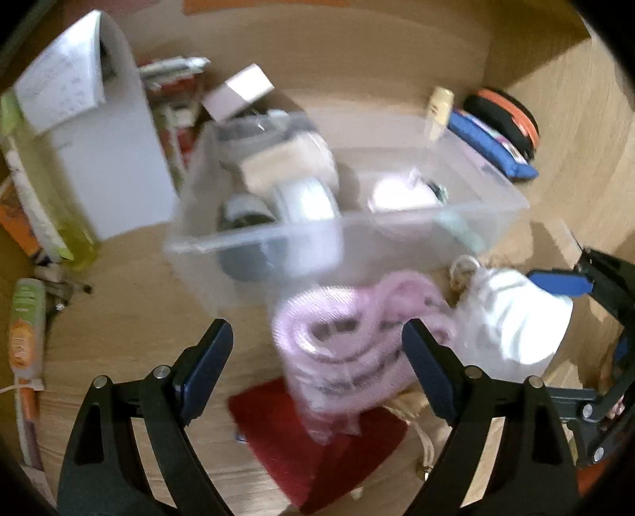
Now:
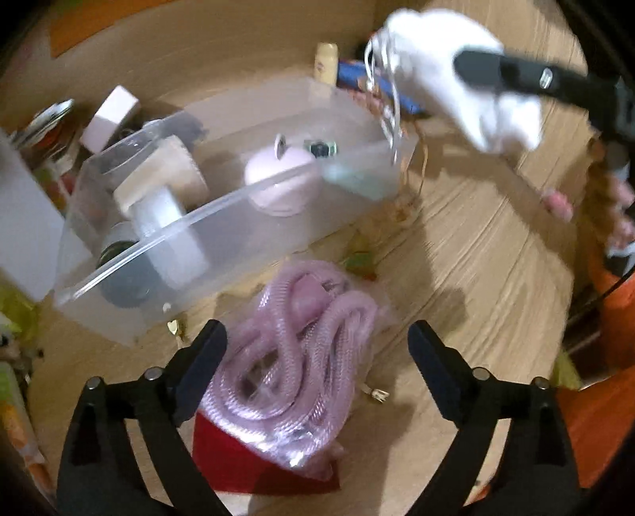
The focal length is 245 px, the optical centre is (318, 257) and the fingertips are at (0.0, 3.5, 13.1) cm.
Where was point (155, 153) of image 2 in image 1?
[293, 143]
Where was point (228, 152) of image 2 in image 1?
[345, 164]
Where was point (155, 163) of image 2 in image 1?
[293, 153]
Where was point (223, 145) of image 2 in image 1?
[343, 157]
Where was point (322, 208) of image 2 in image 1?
[428, 245]
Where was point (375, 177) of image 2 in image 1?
[477, 232]
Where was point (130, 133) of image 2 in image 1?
[254, 114]
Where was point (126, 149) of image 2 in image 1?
[248, 127]
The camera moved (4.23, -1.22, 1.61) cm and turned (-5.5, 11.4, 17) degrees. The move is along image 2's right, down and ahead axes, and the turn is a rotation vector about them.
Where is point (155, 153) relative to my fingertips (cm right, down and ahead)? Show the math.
In image 1: (293, 143)
Lens distortion: too large to triangulate
Estimated depth ≈ 14.3 cm
Right of the camera ≈ -12.4 cm
Down from the camera ≈ -8.0 cm
Offset = (right, down, depth) − fingertips = (-12.4, -8.0, 14.3) − (0.0, 3.5, 13.1) = (-12.4, -11.5, 1.2) cm
Would the fingertips close on that exact spot? no
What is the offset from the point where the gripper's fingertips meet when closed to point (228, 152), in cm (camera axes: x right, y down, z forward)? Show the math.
In image 1: (345, 164)
Lens distortion: too large to triangulate
Estimated depth ≈ 24.2 cm
Right of the camera ≈ -10.0 cm
Down from the camera ≈ -11.8 cm
Offset = (right, down, depth) − fingertips = (-10.0, -11.8, 24.2) − (0.0, 3.5, 13.1) = (-10.0, -15.3, 11.1) cm
Would the fingertips close on that exact spot? no
